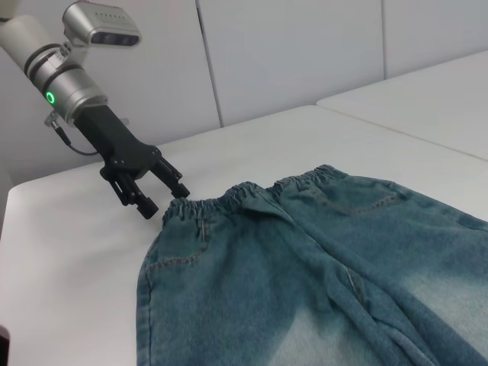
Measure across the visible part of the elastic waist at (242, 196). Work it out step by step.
True size: about 23.2 cm
Endpoints: (164, 216), (342, 172)
Size in the image = sqrt((342 - 164)^2 + (216 - 172)^2) = 183 px
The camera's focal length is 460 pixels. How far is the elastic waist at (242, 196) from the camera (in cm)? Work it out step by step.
Distance from the camera = focal length * true size / size in the image = 460 * 23.2 / 183 = 58.3 cm
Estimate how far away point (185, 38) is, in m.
0.811
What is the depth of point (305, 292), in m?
0.388
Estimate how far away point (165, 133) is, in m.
0.868
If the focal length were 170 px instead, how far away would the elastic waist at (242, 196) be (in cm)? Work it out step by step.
Distance from the camera = focal length * true size / size in the image = 170 * 23.2 / 183 = 21.6 cm
